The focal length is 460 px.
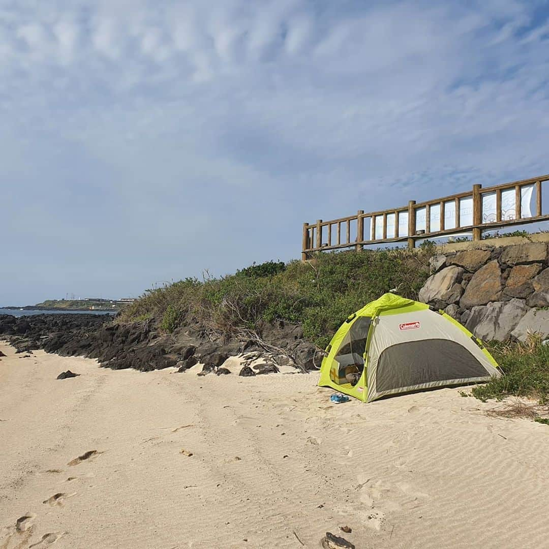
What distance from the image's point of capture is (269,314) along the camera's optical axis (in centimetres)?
1291

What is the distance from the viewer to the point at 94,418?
780 cm

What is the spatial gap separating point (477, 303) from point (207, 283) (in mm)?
9325

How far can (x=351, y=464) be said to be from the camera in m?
5.03

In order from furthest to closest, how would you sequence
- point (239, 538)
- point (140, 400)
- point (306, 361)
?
point (306, 361)
point (140, 400)
point (239, 538)

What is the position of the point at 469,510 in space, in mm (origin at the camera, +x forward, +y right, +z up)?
(3904, 1668, -2021)

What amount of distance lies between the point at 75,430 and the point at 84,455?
132cm

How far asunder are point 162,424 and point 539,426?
522 cm

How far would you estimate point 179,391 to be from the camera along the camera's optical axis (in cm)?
940

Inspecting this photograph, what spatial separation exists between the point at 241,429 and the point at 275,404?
143 cm

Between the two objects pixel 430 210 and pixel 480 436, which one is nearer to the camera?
pixel 480 436

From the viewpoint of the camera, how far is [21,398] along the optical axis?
32.5 ft

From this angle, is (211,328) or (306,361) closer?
(306,361)

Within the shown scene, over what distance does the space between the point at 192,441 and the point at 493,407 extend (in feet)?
13.9

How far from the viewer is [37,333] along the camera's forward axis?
2619 cm

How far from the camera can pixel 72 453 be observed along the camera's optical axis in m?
6.00

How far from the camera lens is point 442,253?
47.9ft

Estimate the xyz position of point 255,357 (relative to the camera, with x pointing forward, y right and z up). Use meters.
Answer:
(11.49, -0.48, -2.09)

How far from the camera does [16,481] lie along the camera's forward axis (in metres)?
5.07

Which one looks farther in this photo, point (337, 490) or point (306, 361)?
point (306, 361)

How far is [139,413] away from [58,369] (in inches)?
285

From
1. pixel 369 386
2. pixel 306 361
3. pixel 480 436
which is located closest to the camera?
pixel 480 436

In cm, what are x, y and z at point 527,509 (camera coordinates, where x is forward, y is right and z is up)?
(386, 214, -199)
